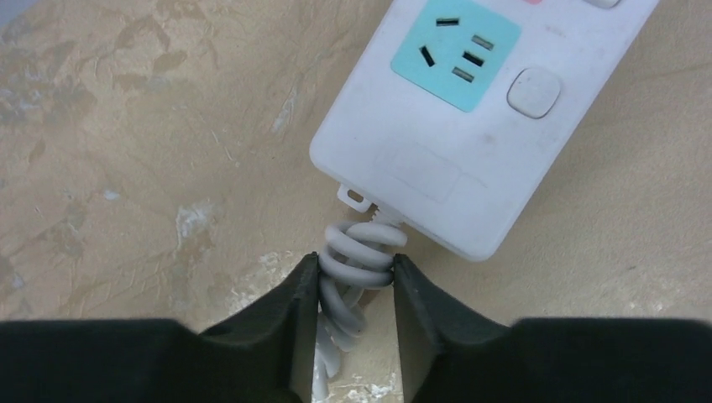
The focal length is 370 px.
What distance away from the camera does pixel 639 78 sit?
147 mm

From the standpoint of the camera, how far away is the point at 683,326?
0.035 m

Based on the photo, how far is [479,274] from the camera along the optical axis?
158mm

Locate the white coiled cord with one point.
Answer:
[359, 245]

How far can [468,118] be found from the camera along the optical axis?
0.417 ft

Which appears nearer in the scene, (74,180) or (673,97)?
(673,97)

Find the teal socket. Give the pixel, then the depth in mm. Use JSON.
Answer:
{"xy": [456, 52], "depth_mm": 127}

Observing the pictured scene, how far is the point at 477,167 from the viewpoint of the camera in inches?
5.02

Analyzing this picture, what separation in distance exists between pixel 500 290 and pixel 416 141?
7.6 cm

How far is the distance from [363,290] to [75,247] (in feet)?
0.513

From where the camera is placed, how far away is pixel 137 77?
0.183 m

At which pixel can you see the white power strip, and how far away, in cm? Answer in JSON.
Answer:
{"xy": [470, 126], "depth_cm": 12.7}

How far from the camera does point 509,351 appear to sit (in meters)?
0.036

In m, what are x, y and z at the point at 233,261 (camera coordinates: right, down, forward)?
(-0.062, 0.026, 0.175)

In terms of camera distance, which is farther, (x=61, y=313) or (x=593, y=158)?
(x=61, y=313)

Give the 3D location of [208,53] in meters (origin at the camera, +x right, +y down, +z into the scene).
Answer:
(-0.075, -0.075, 0.176)

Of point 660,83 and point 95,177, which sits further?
point 95,177

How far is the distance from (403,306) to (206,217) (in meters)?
0.122

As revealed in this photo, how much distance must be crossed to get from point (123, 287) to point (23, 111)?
110 mm

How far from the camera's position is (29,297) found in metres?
0.194
